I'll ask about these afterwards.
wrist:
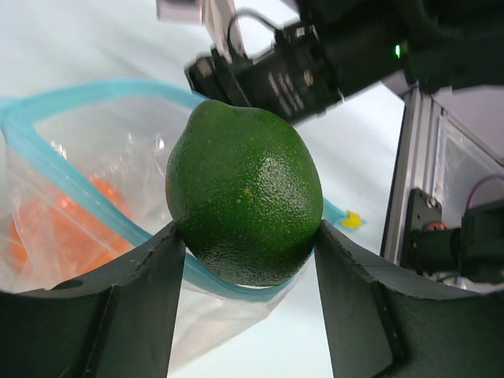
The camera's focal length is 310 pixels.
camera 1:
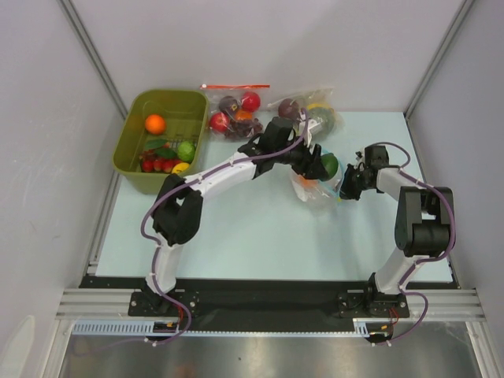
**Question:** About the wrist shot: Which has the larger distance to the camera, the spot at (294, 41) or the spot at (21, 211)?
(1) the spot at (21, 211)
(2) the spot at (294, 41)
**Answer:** 1

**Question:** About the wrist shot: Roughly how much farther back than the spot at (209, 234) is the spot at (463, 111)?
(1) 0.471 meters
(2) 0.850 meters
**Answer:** 1

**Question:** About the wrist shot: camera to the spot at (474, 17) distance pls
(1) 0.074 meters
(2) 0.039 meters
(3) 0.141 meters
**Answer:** 3

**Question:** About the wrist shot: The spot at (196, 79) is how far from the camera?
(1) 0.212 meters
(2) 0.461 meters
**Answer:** 1

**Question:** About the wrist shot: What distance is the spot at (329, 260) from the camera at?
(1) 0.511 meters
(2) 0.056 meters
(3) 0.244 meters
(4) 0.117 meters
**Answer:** 4

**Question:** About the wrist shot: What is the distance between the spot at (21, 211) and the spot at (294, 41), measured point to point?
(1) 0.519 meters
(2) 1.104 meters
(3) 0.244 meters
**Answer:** 3

